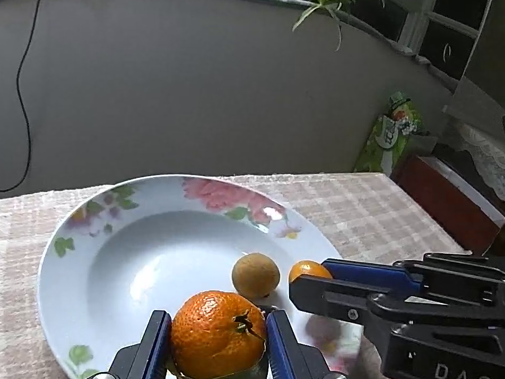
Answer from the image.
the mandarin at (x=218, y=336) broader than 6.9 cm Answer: no
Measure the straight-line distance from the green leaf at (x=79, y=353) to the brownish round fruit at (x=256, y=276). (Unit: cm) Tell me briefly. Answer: That's roughly 10 cm.
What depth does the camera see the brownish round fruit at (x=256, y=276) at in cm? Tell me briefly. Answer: 18 cm, roughly.
